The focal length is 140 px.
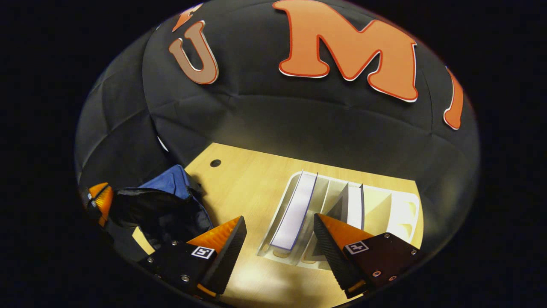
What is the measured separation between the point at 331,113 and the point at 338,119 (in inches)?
1.13

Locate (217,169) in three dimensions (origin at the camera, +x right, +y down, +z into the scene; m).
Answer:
(-0.248, 0.057, 0.568)

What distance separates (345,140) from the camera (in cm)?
40.9

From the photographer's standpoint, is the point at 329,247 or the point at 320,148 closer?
the point at 329,247

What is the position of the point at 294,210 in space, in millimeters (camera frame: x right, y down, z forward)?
(29, 85, 181)

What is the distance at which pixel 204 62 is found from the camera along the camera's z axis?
27.8 centimetres

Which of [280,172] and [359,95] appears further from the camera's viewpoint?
[280,172]

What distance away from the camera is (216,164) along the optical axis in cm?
59.1

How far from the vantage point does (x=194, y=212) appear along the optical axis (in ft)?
1.161

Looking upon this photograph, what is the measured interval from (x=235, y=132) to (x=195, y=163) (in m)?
0.274

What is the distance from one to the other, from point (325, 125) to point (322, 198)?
244 mm

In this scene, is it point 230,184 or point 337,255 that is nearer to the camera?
point 337,255

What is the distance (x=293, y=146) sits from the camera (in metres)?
0.531

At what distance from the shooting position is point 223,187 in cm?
49.1

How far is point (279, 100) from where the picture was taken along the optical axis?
373mm

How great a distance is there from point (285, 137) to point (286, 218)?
37.9 centimetres

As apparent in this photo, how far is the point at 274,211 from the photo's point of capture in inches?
16.00
